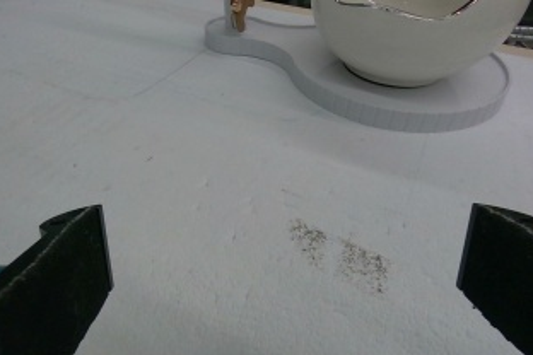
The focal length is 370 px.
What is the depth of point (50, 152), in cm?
23.1
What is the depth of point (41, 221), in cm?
19.1
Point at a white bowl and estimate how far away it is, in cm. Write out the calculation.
Pixel: (404, 41)
Opposite edges: (327, 43), (499, 43)
Span in the image = 499 - 327 = 172 px
Actual span ≈ 10.5 cm
Distance = focal length × actual span / span in the image = 370 × 10.5 / 172 = 22.6 cm
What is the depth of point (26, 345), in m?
0.062
